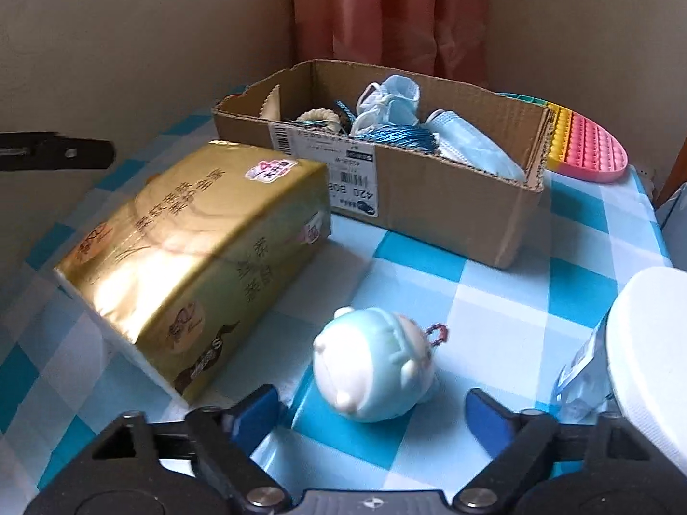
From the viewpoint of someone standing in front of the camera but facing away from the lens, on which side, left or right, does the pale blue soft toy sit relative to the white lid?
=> left
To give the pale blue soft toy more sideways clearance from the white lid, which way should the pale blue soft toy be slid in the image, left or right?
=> left
